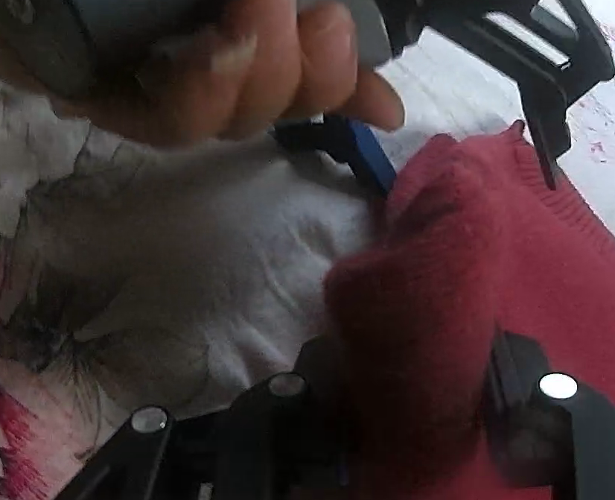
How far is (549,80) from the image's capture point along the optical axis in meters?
0.158

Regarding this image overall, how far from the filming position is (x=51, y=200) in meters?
0.152

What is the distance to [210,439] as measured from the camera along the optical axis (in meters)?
0.078

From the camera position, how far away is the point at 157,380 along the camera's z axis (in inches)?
5.52

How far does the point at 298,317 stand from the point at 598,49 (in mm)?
153

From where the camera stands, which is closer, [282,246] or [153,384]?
[153,384]

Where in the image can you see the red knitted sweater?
[569, 298]

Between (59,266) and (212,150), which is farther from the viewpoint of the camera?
(212,150)

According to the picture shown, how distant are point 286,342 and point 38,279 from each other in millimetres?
91

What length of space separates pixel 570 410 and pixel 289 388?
51 mm

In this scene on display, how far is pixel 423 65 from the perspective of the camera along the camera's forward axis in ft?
0.979

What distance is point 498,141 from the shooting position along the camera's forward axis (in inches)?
11.28

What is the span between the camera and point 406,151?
25.1 centimetres

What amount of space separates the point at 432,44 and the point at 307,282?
23.9cm

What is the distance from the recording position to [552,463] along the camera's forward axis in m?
0.064

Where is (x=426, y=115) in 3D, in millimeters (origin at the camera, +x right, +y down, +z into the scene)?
(74, -85, 274)

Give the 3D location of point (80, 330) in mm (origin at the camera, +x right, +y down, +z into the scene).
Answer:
(-77, 28, 139)

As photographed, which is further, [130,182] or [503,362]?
[130,182]
